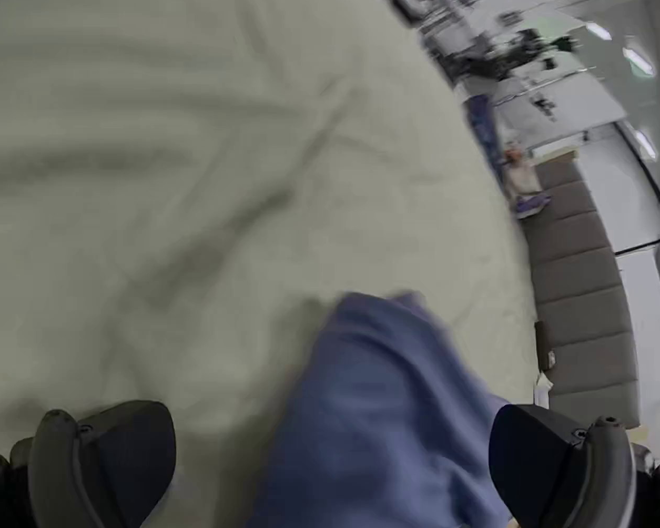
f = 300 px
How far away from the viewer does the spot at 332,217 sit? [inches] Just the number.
7.0
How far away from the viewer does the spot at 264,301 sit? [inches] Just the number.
5.0
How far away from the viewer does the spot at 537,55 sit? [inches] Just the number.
64.5
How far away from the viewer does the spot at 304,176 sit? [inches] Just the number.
6.6
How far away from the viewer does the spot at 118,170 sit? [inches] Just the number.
3.6
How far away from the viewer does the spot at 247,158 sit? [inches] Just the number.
5.5
